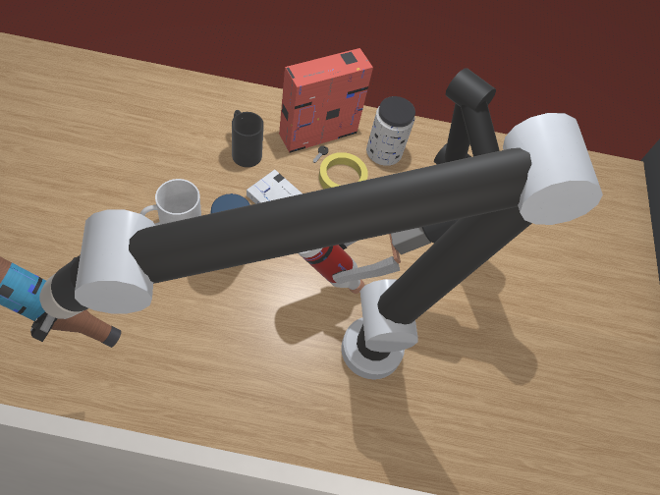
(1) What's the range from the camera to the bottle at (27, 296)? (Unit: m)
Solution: 0.88m
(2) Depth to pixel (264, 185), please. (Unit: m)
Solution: 1.31m
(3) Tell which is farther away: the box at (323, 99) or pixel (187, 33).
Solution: pixel (187, 33)
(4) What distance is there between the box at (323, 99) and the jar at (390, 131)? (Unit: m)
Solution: 0.15m
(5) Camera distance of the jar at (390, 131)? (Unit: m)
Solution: 1.30m
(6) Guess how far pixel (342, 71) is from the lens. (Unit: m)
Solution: 1.25m
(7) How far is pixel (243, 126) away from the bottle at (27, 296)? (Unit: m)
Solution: 0.61m
